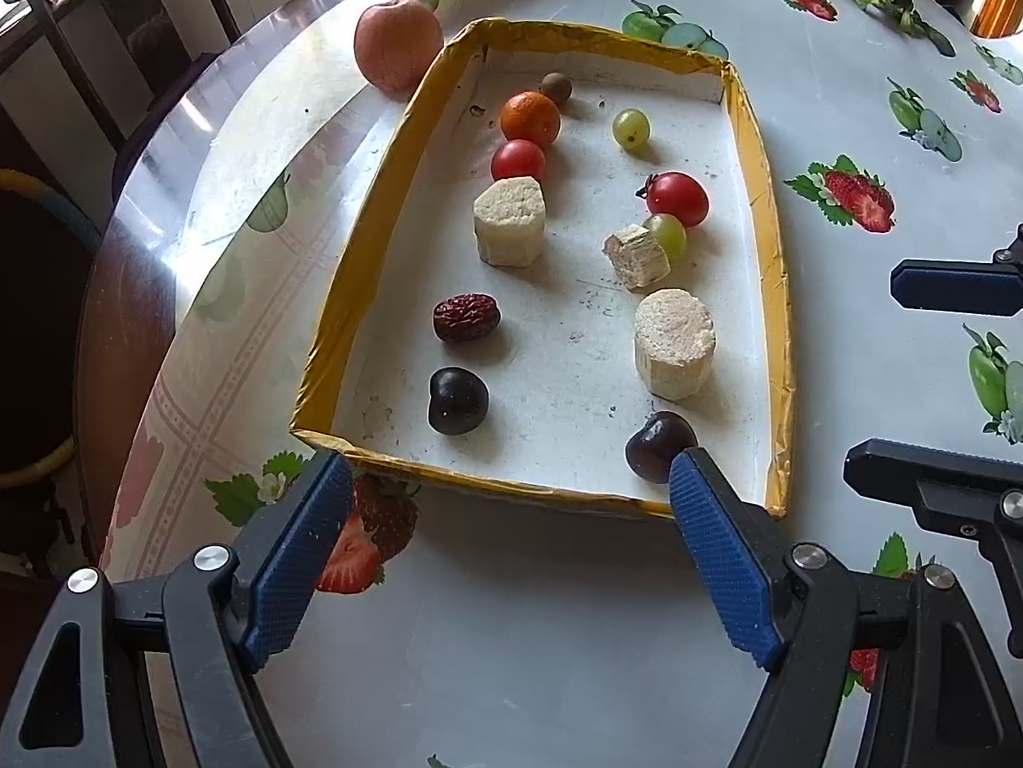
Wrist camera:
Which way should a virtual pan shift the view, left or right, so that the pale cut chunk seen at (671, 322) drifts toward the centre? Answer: right
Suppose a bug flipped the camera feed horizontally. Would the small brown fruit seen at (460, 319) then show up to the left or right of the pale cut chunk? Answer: right
